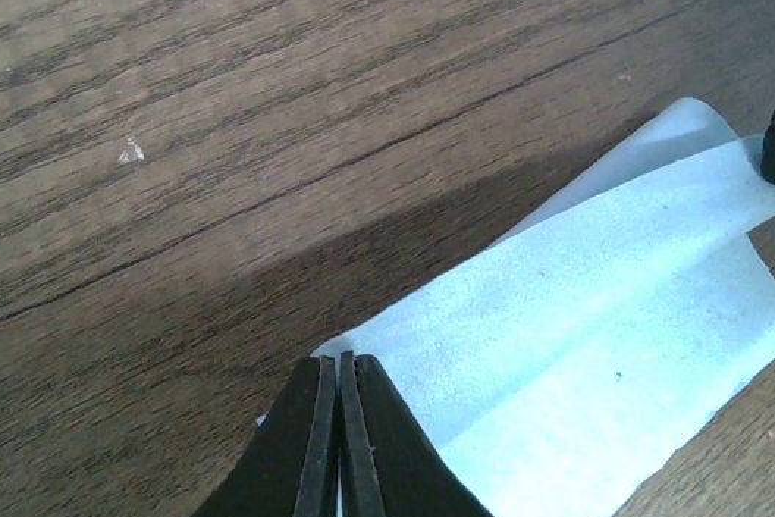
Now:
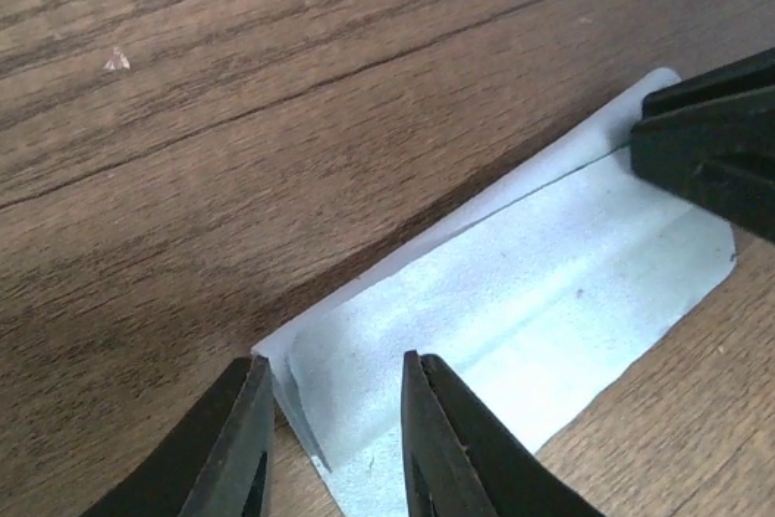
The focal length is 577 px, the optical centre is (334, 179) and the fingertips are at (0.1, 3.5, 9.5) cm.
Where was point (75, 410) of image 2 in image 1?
out of view
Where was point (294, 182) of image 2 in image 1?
[314, 273]
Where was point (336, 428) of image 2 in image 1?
out of view
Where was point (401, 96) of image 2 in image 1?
[427, 173]
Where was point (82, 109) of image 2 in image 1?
[97, 206]
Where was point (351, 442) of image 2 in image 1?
out of view
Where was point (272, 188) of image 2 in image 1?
[292, 281]
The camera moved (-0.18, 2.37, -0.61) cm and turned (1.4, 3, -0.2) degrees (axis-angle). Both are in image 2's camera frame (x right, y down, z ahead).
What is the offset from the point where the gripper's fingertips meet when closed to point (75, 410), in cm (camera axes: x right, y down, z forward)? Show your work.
Match in image 1: out of view, so can't triangulate
Estimated depth ~ 11.1 cm
Right of the camera = (x - centre x) * depth / focal length = (75 - 334) * 11.1 / 577 = -5.0 cm
Down from the camera = (y - centre y) * depth / focal length = (410 - 179) * 11.1 / 577 = 4.4 cm
From the fingertips = (right, down, depth) - fingertips = (-5.0, 4.4, 11.1) - (0.1, 3.5, 9.5) = (-5.1, 0.9, 1.6) cm
Between the fingers? no
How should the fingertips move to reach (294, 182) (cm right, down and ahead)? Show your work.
Match in image 1: (314, 273)
Lens distortion: small
Without the rotation = (314, 273) rotated by (-1.4, -3, 0.2) degrees = (283, 288)
Parallax in y = 288 - 182 = 106 px
Pixels from centre = 288 - 179 = 109 px
Depth = (focal length * move down - pixels from centre * move ahead) / parallax = (577 * 2.37 - 109 * (-0.61)) / 106 = (1367.49 - (-66.49)) / 106 = 1433.98 / 106 = 13.5 cm
Right of the camera = (x - centre x) * depth / focal length = (294 - 334) * 13.5 / 577 = -0.9 cm
Down from the camera = (y - centre y) * depth / focal length = (182 - 179) * 13.5 / 577 = 0.1 cm
From the fingertips = (right, down, depth) - fingertips = (-0.9, 0.1, 13.5) - (0.1, 3.5, 9.5) = (-1.0, -3.4, 4.0) cm
Between the fingers? no
